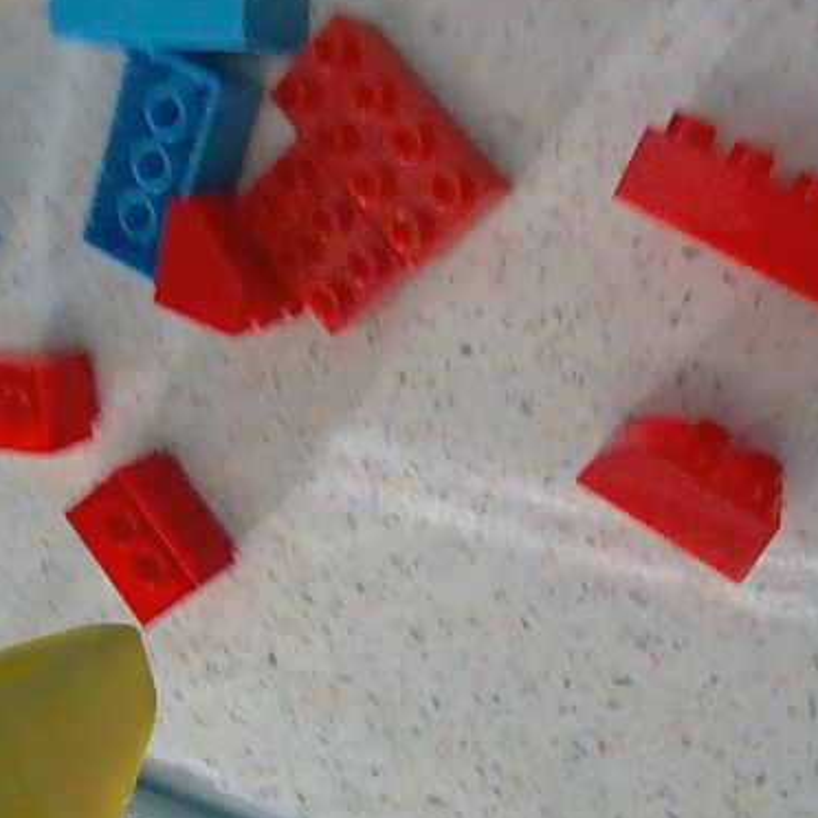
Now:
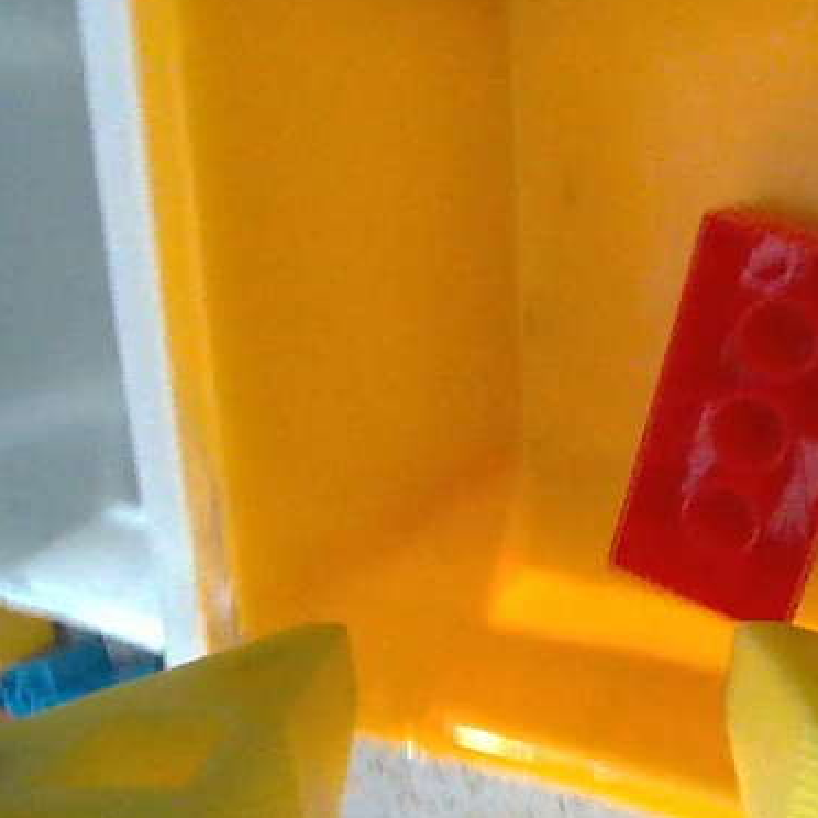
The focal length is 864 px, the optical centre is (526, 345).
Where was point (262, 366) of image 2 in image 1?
out of view
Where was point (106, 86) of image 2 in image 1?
out of view
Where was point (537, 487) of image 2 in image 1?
out of view
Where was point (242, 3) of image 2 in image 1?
out of view
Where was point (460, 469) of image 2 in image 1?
out of view
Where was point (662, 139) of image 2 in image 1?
out of view
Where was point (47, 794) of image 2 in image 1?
on the gripper
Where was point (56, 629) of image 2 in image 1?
out of view
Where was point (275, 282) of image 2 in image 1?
out of view
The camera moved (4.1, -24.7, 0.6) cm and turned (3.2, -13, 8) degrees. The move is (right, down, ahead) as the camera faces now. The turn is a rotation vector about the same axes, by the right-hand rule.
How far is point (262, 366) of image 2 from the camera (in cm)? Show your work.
Match in image 1: out of view, so can't triangulate
Depth by eye: about 11.6 cm
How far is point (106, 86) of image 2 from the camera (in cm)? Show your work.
Match in image 1: out of view, so can't triangulate
Depth by eye: about 10.8 cm
